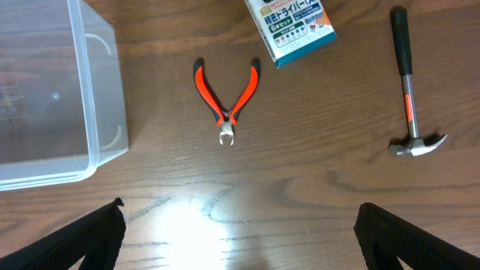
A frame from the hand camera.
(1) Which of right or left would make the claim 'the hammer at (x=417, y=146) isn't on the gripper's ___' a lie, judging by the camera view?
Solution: right
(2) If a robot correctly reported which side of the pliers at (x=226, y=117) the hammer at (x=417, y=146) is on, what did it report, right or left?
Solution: right
